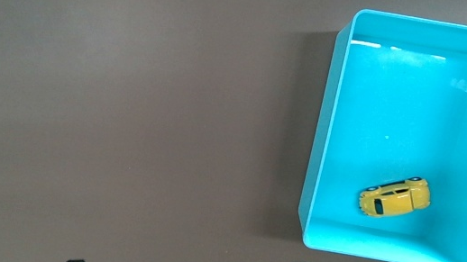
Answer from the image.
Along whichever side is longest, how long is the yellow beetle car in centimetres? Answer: Approximately 10.5 centimetres.
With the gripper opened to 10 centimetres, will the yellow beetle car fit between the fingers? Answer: Yes.
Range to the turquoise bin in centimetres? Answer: Approximately 54.4 centimetres.
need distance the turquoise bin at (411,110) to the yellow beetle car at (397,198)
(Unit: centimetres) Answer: Approximately 14.1 centimetres.
